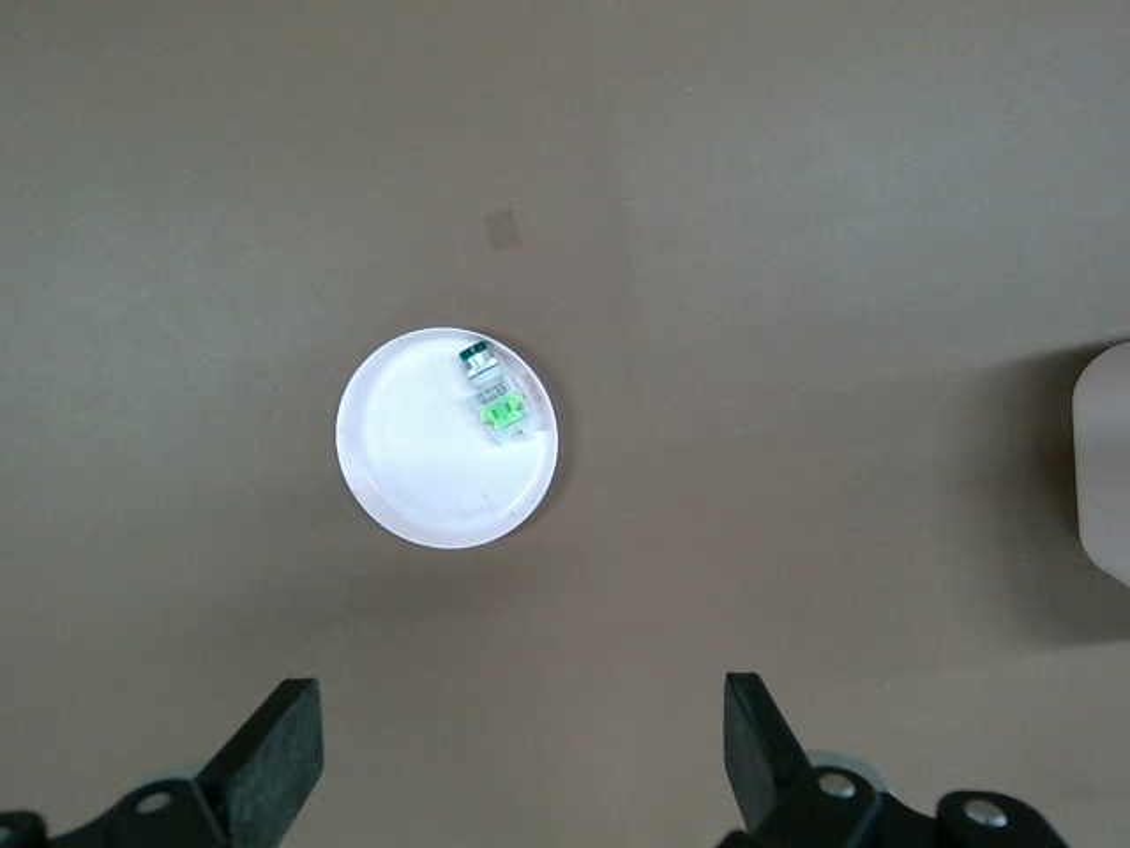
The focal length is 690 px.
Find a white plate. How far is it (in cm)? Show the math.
Location: (426, 469)
Edge pixels: (338, 439), (557, 439)
Apparent size = 557 - 338 = 219 px
Physical size ≈ 18.3 cm
Distance = focal length × physical size / apparent size = 690 × 18.3 / 219 = 57.7 cm
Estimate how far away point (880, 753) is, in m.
0.609
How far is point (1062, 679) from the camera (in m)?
0.591
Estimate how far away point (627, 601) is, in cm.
59.7
